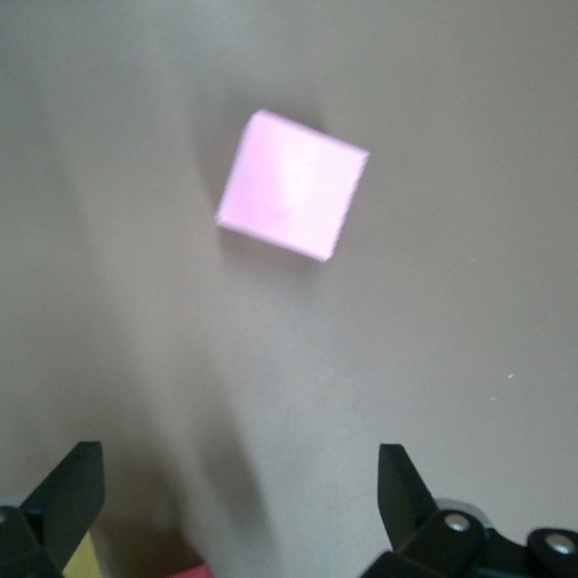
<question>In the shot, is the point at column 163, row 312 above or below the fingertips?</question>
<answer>above</answer>
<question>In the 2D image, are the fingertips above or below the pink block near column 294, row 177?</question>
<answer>below</answer>
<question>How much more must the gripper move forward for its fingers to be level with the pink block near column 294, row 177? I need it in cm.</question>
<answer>9.2 centimetres</answer>
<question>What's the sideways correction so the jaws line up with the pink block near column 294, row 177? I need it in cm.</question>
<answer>right by 2.3 centimetres</answer>
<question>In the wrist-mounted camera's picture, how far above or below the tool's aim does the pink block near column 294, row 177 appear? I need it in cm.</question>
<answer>up by 11.6 centimetres</answer>
